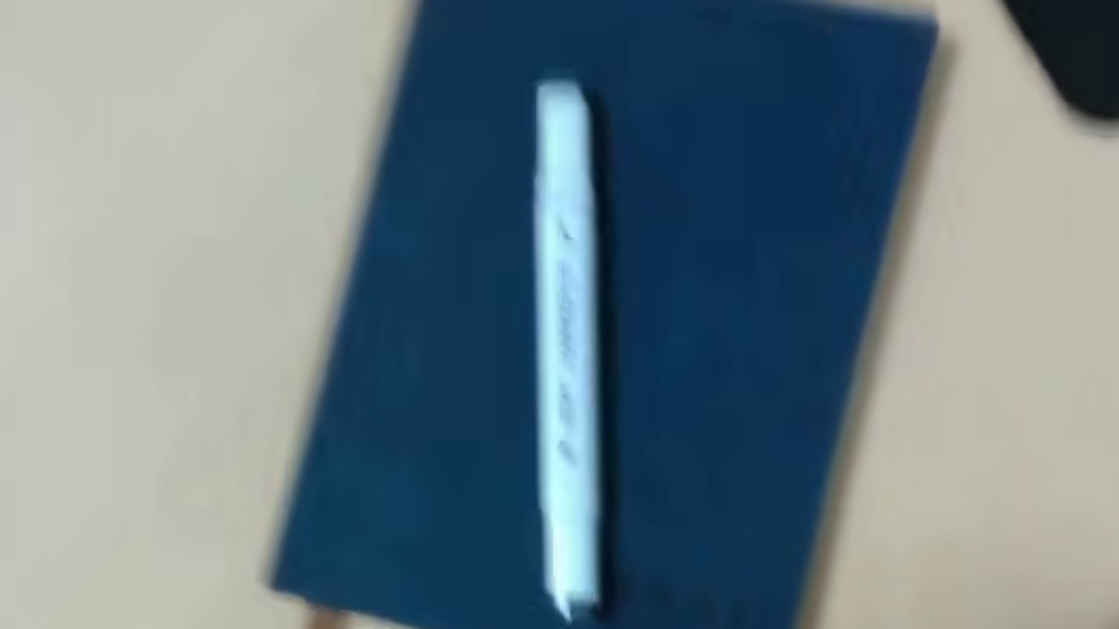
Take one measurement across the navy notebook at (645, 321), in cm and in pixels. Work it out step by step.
Actual size ≈ 14.4 cm
Edge pixels: (358, 249), (849, 372)
Size in pixels = sqrt((849 - 358)^2 + (372 - 249)^2) = 506 px
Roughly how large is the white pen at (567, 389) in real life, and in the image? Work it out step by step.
Actual size ≈ 15.1 cm
Edge pixels: (562, 81), (571, 619)
Size in pixels = sqrt((571 - 562)^2 + (619 - 81)^2) = 538 px
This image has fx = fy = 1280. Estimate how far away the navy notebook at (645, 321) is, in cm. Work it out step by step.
Distance from the camera = focal length * actual size / size in pixels = 1280 * 14.4 / 506 = 36.4 cm
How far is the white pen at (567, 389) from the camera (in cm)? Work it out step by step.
Distance from the camera = focal length * actual size / size in pixels = 1280 * 15.1 / 538 = 35.9 cm
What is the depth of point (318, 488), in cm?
36.8
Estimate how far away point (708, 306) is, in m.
0.364
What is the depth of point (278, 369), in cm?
37.9
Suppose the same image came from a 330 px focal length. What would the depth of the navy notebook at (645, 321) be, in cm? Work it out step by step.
Distance from the camera = focal length * actual size / size in pixels = 330 * 14.4 / 506 = 9.4 cm
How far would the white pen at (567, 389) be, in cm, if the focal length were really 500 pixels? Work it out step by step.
Distance from the camera = focal length * actual size / size in pixels = 500 * 15.1 / 538 = 14.0 cm
